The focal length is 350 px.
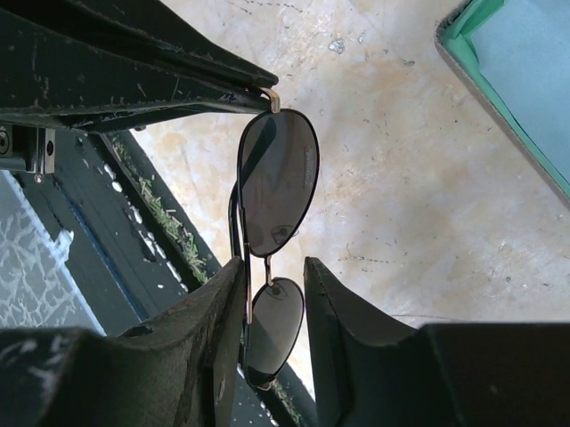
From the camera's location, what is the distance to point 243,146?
0.131 meters

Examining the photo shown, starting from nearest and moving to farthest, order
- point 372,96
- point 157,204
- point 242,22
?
point 372,96 < point 242,22 < point 157,204

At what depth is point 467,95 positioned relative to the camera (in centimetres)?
18.2

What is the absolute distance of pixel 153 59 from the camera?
10.6 centimetres

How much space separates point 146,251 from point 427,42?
260mm

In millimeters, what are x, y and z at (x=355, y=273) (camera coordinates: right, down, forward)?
(46, 37, 225)

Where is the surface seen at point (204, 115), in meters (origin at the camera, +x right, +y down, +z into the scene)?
(-0.059, -0.074, 0.255)

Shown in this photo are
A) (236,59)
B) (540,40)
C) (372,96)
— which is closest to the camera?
(236,59)

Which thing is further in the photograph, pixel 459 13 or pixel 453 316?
pixel 453 316

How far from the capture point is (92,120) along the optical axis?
12.7cm

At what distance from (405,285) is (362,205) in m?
0.056

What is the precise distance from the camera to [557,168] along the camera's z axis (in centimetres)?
16.8

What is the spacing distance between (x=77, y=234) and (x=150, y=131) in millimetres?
135

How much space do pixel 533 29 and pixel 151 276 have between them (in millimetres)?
306

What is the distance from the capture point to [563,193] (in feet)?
0.562

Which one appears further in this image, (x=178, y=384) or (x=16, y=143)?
(x=16, y=143)

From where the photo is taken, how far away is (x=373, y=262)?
0.219m

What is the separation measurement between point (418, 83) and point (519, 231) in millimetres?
96

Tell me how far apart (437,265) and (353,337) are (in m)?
0.157

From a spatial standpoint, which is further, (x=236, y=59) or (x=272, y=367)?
(x=272, y=367)

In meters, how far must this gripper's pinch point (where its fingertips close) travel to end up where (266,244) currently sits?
0.009

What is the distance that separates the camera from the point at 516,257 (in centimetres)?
18.4

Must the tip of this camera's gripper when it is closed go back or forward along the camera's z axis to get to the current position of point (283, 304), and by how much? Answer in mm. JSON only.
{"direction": "forward", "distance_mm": 25}

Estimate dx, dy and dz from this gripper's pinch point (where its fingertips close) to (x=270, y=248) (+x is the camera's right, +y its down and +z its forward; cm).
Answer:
(-0.3, -0.6, 0.3)

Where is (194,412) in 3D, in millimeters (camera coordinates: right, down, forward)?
(-17, 37, 65)

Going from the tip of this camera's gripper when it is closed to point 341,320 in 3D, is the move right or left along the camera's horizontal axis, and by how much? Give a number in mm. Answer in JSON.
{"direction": "right", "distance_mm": 17}

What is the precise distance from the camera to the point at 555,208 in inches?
6.84
